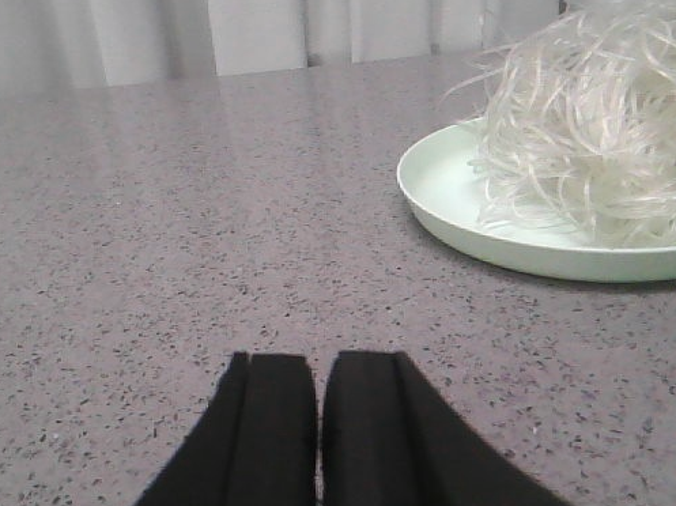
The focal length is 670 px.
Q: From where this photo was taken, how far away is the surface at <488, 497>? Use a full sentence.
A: The surface at <488, 497> lies at roughly 7.3 cm from the camera.
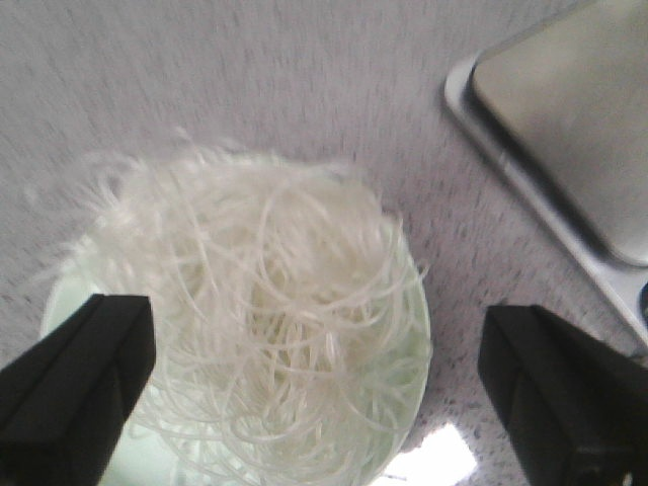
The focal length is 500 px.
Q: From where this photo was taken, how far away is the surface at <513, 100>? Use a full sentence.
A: The surface at <513, 100> lies at roughly 26.9 cm from the camera.
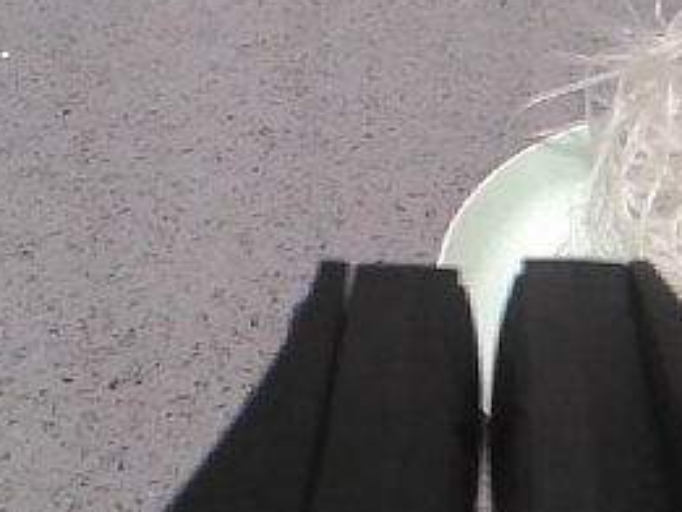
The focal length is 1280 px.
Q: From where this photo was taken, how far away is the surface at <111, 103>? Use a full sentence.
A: The surface at <111, 103> lies at roughly 51.2 cm from the camera.
